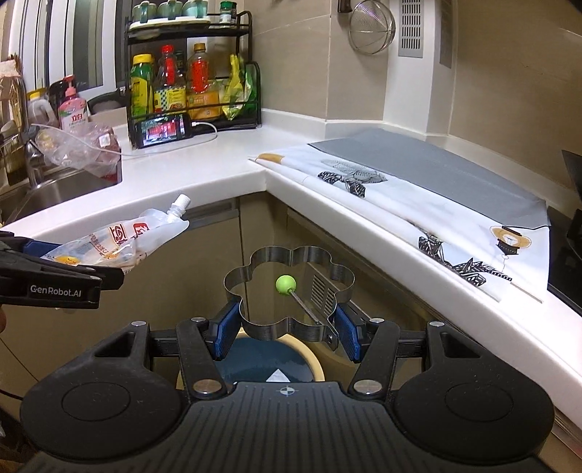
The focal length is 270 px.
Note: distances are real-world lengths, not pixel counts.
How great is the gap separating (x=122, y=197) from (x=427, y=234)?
0.42 m

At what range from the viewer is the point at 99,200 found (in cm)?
35.9

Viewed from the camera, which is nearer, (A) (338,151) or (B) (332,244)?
(B) (332,244)

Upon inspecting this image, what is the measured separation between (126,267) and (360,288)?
292 millimetres

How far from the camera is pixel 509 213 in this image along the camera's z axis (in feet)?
1.16

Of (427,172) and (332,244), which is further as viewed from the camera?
(427,172)

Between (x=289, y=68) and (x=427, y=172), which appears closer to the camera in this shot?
(x=427, y=172)

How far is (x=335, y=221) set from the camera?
0.34 m

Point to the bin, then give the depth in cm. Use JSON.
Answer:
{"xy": [269, 364], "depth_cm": 62.3}

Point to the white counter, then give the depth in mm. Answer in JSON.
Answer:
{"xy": [204, 182], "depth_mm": 410}

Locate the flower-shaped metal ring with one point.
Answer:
[289,295]

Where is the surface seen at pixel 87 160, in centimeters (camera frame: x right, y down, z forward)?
(-51.1, -19.7, 52.8)

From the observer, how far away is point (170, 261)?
17.42 inches

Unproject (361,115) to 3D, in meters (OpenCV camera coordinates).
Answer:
(0.195, -0.335, 0.688)

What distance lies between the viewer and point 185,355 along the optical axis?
0.07 meters

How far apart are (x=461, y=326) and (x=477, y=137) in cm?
68.4

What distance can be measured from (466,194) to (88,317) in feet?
2.35

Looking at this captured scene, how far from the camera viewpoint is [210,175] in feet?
1.44

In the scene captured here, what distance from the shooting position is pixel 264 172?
0.46 m

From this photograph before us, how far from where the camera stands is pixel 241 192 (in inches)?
17.84
